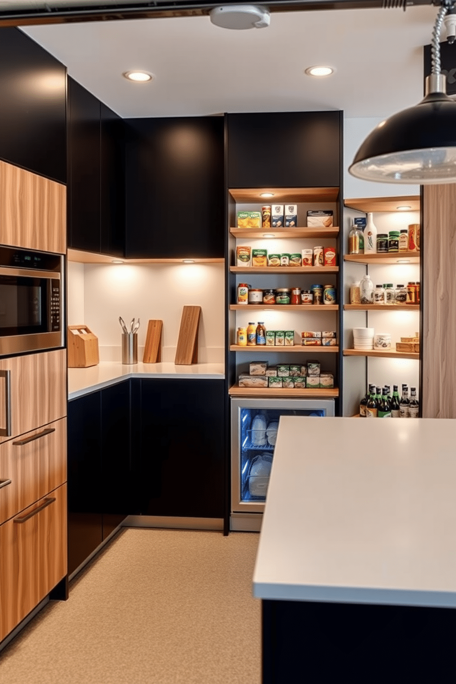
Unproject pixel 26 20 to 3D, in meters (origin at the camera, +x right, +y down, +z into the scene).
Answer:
(-0.57, -0.91, 1.78)

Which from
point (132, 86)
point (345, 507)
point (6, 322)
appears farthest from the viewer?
point (132, 86)

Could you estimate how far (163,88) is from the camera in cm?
330

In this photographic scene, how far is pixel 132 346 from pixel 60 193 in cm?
156

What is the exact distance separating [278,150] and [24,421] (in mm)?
2195

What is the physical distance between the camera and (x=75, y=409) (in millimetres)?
2969

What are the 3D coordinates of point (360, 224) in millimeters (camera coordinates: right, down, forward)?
(813, -726, 3863)

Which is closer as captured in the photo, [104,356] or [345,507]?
[345,507]

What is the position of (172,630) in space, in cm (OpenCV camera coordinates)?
(-23, 120, 260)

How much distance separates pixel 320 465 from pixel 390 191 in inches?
97.3

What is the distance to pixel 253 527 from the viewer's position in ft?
12.5

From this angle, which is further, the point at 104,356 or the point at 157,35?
the point at 104,356

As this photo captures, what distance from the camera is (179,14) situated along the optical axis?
5.63 feet

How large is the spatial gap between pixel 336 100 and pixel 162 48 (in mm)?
1161

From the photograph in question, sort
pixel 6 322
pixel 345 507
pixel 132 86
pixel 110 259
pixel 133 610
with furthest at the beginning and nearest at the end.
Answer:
1. pixel 110 259
2. pixel 132 86
3. pixel 133 610
4. pixel 6 322
5. pixel 345 507

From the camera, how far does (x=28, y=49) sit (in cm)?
254

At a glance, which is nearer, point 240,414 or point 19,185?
point 19,185

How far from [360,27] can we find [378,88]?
81cm

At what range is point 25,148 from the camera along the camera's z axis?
2.46 m

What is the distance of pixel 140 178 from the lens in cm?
395

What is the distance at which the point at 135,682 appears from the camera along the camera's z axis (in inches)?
87.9

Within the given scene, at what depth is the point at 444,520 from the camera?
1.24 meters

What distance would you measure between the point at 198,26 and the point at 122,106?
125 cm
